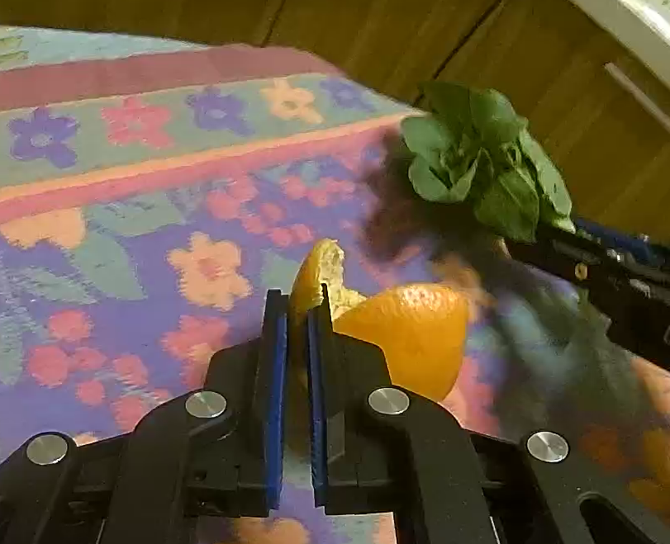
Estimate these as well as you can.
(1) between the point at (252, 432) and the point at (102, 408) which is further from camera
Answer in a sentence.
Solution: Between the point at (252, 432) and the point at (102, 408), the more distant from the lens is the point at (102, 408).
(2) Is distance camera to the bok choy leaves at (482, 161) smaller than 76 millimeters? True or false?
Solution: False.
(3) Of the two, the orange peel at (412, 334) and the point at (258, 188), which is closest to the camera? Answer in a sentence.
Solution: In this photo, of the orange peel at (412, 334) and the point at (258, 188), the one closer to the camera is the orange peel at (412, 334).
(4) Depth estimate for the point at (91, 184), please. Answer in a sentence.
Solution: The camera is separated from the point at (91, 184) by 157 millimeters.
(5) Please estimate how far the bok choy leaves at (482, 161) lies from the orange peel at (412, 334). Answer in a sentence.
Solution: The real-world distance between the bok choy leaves at (482, 161) and the orange peel at (412, 334) is approximately 98 millimeters.
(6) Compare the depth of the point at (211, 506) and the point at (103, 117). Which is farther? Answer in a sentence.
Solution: Comparing how far the point at (211, 506) and the point at (103, 117) are from the camera, the farther is the point at (103, 117).
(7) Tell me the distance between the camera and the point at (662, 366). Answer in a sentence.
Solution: The point at (662, 366) is at a depth of 126 millimeters.
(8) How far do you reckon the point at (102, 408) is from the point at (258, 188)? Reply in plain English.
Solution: Straight-line distance, the point at (102, 408) to the point at (258, 188): 102 millimeters.
